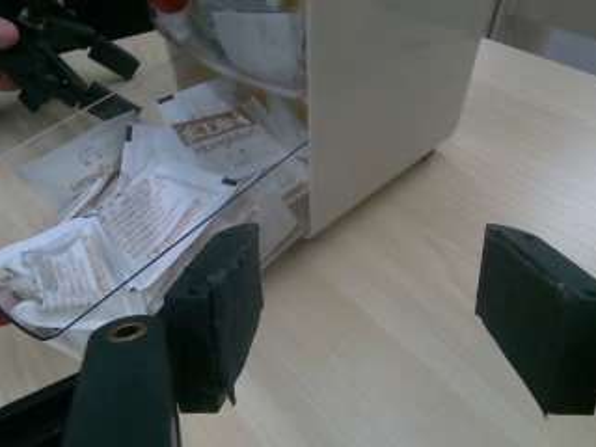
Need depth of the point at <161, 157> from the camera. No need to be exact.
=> Around 8 in.
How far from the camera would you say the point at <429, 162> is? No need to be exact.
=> The point at <429, 162> sits about 12 in away.
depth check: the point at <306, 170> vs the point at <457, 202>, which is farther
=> I'd go with the point at <457, 202>.
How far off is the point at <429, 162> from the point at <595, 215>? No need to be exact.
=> My estimate is 5 in.
